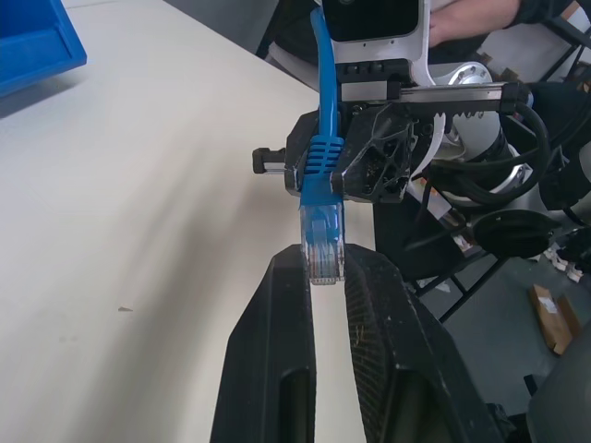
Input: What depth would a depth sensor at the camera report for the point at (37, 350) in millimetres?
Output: 155
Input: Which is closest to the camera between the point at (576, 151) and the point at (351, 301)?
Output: point at (351, 301)
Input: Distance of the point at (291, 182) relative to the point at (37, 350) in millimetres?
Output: 135
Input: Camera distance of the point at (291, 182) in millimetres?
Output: 117
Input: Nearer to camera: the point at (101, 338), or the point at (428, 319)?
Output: point at (428, 319)
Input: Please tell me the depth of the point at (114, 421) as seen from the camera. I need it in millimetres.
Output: 152
